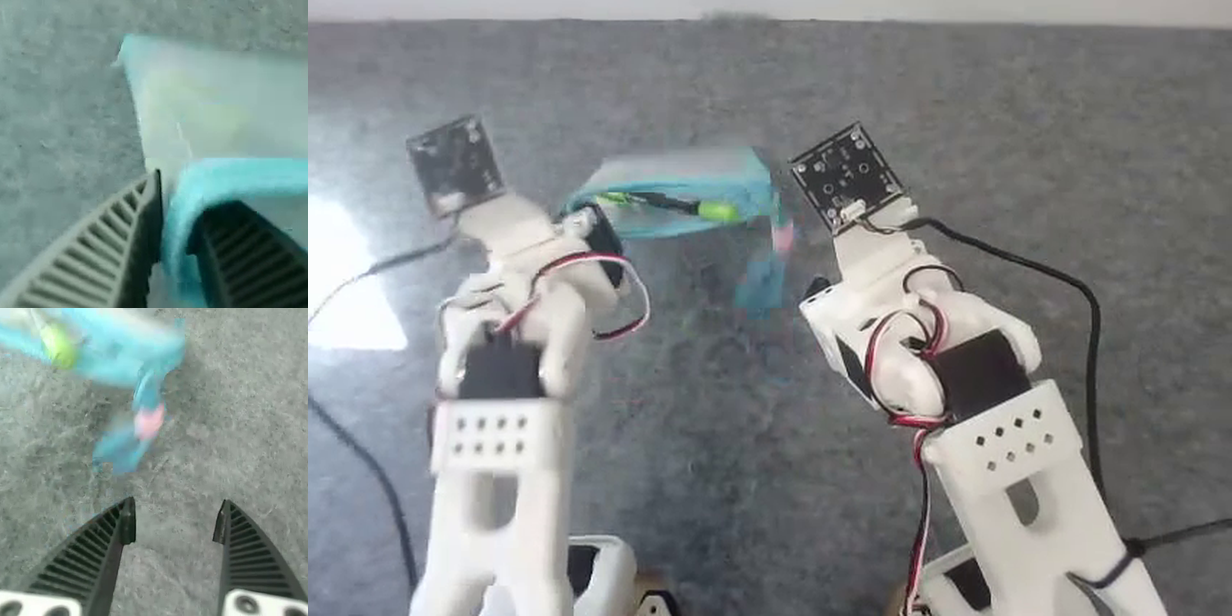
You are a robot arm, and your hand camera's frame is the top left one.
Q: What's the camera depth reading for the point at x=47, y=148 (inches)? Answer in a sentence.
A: Its depth is about 9.1 inches.
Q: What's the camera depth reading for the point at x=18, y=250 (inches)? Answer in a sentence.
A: Its depth is about 8.5 inches.
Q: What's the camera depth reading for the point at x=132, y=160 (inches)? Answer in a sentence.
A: Its depth is about 9.5 inches.
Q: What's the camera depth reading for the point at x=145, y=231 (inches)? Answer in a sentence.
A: Its depth is about 4.4 inches.
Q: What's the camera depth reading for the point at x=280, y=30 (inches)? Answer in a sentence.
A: Its depth is about 11.5 inches.
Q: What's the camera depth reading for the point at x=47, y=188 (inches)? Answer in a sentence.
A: Its depth is about 8.9 inches.
